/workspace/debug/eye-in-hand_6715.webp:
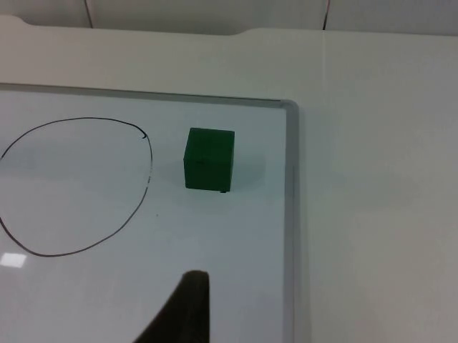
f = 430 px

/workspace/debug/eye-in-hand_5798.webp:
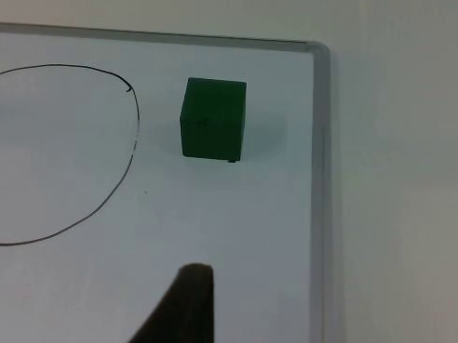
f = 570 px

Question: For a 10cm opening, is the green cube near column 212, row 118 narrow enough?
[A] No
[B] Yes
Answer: [B] Yes

